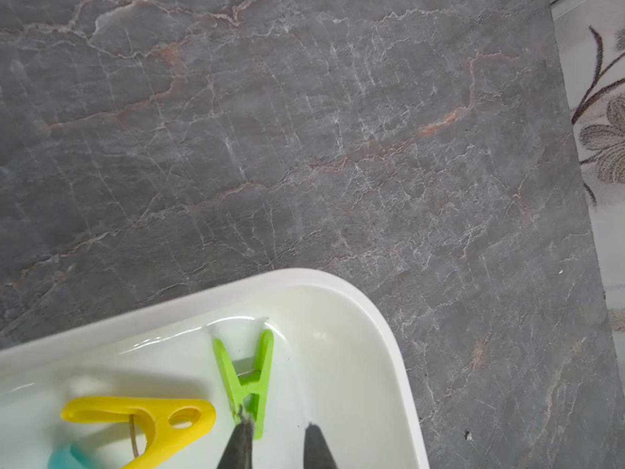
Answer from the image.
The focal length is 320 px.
Q: Tell me the gap between the fingertips and the lime-green plastic clothespin at column 245, row 379. In centimeters, please. Format: JSON
A: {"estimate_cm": 6.1}
